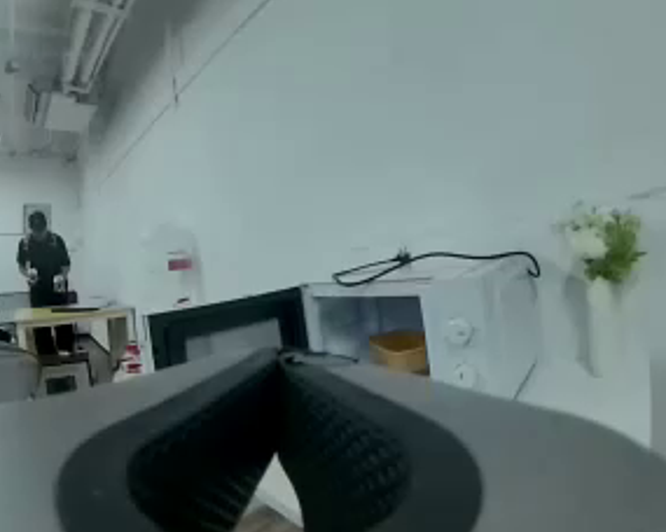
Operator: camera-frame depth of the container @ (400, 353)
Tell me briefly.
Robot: Approximately 0.77 m.
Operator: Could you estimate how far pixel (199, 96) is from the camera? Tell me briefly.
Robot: Maybe 1.78 m.
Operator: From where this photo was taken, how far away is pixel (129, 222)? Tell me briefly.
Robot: 2.95 m or so.
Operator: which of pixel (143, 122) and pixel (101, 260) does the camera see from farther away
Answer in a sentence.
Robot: Pixel (101, 260) is more distant.
